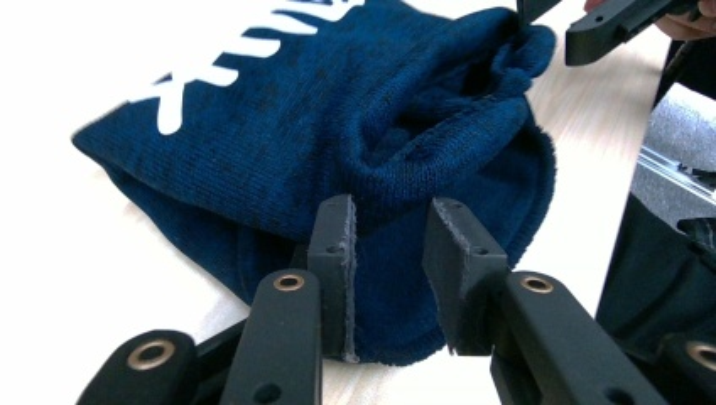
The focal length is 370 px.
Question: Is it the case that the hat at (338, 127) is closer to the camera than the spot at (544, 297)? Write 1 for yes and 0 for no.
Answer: 0

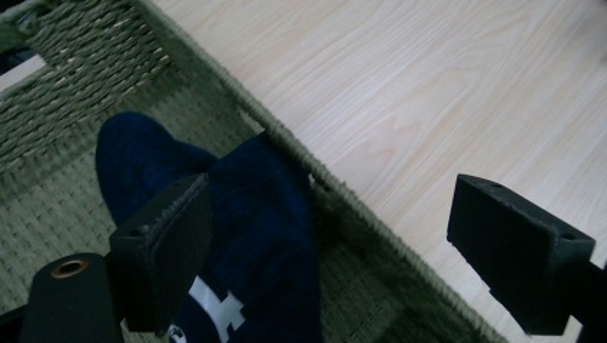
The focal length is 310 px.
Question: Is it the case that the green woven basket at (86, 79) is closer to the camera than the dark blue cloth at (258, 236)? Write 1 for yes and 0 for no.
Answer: 0

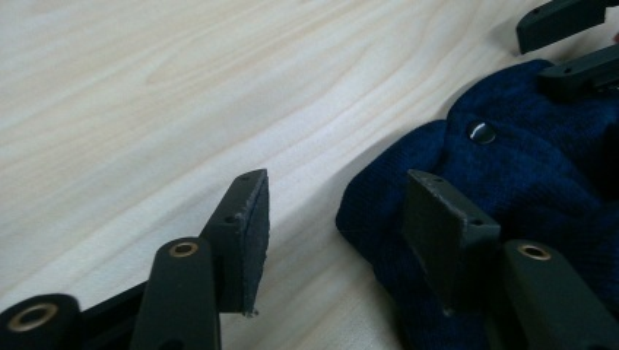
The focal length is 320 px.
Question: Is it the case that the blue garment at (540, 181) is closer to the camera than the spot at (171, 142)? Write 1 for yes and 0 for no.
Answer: 1

